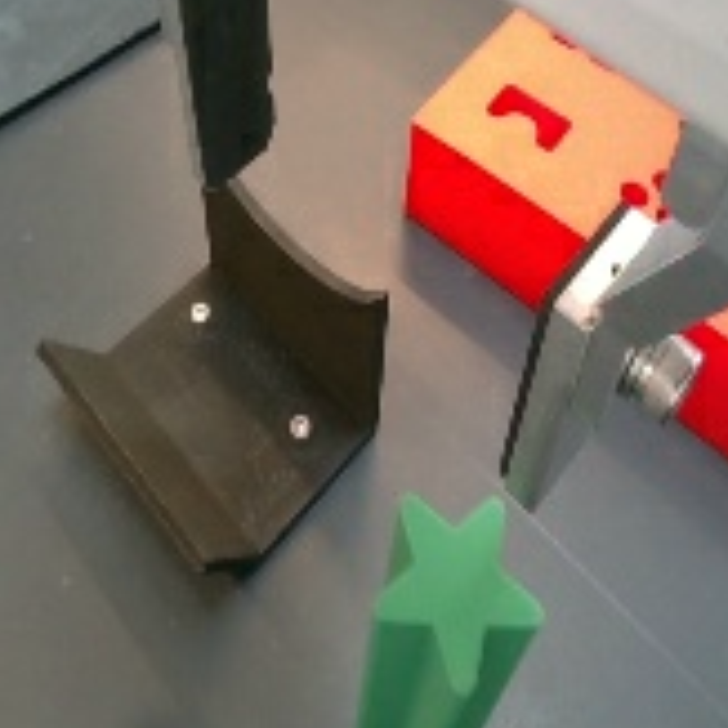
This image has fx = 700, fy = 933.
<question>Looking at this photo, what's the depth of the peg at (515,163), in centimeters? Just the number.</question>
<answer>36.5</answer>
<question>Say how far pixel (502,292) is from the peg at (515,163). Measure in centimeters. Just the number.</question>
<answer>5.4</answer>
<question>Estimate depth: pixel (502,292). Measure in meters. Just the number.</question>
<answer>0.391</answer>
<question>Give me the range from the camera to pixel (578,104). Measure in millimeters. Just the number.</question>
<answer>392</answer>
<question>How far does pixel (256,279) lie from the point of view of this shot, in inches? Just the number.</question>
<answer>13.7</answer>
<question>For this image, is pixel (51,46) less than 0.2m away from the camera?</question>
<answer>No.</answer>
